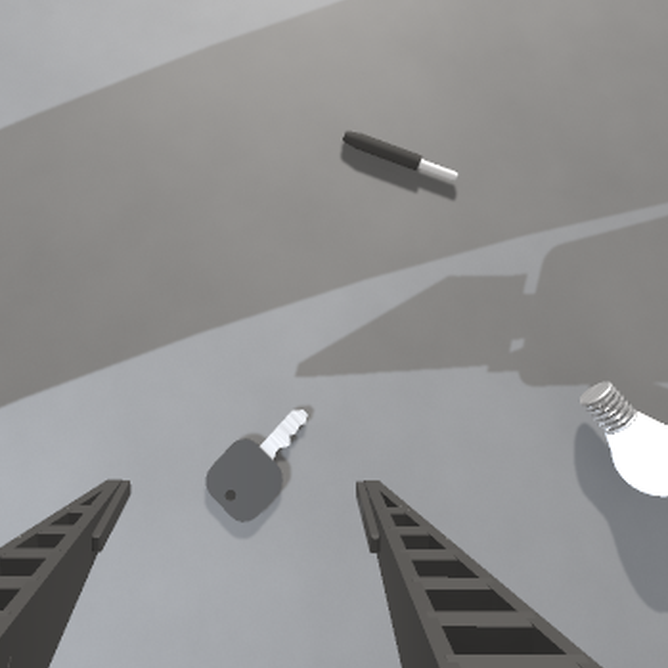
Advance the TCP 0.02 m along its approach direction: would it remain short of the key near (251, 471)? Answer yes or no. Yes.
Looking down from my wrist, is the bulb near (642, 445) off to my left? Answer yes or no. No.
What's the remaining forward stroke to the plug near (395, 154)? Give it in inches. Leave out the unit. 3.8
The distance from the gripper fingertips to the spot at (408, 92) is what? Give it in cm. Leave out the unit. 18.7
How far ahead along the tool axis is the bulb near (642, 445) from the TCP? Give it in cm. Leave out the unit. 4.2
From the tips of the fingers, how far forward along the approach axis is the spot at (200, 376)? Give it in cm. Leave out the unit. 6.3
